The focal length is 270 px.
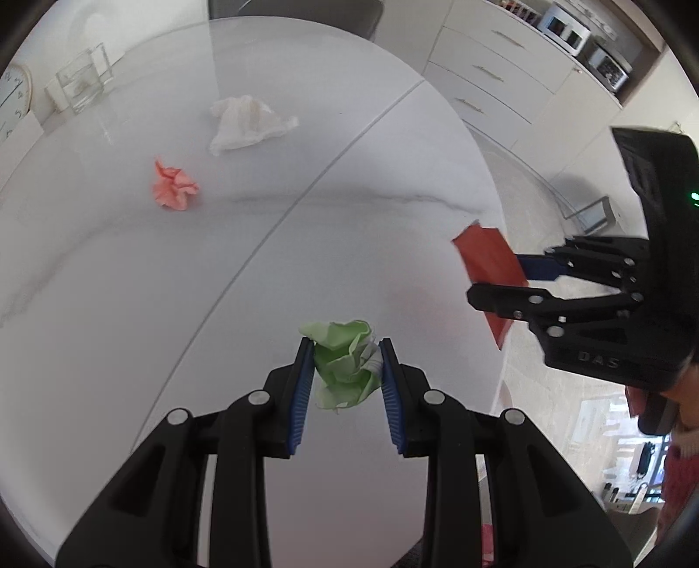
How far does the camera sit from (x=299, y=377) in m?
0.087

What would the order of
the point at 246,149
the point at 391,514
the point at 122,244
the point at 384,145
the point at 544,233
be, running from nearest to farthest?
the point at 391,514 < the point at 122,244 < the point at 246,149 < the point at 384,145 < the point at 544,233

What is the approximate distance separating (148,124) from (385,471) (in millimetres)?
452

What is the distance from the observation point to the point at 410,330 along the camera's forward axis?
0.199 meters

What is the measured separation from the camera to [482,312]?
214 millimetres

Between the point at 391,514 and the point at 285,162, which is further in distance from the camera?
the point at 285,162

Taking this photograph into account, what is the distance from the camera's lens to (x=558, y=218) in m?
1.388

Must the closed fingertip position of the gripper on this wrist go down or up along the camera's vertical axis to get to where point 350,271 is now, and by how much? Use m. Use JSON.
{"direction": "up", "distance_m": 0.044}

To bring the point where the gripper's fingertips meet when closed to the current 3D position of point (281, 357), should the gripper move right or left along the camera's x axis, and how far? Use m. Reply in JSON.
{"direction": "left", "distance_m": 0.044}

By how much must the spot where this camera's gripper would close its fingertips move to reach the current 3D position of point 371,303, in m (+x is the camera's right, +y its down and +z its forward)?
(0.021, -0.020, 0.070)

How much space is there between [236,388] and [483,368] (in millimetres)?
195

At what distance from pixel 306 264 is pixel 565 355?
17.9 cm

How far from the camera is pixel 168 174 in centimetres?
18.5

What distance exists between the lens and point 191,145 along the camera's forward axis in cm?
22.6

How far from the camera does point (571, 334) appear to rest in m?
0.092

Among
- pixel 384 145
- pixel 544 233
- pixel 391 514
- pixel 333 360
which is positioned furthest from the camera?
pixel 544 233

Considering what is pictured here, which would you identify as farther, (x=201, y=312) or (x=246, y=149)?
(x=246, y=149)

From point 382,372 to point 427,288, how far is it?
0.420 ft

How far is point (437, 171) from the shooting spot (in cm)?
26.0

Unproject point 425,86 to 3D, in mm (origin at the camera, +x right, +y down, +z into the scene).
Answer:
(130, -319, 332)

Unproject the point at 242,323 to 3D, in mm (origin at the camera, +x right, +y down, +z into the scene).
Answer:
(-73, 28, 181)

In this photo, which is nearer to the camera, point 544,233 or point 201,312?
point 201,312

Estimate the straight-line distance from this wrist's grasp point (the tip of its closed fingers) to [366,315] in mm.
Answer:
70

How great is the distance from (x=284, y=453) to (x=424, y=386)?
0.166 feet

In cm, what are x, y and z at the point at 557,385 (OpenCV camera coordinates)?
(110.8, 52.3, 100.0)

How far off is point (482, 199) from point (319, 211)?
0.594 ft

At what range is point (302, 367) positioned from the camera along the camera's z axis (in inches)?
3.65
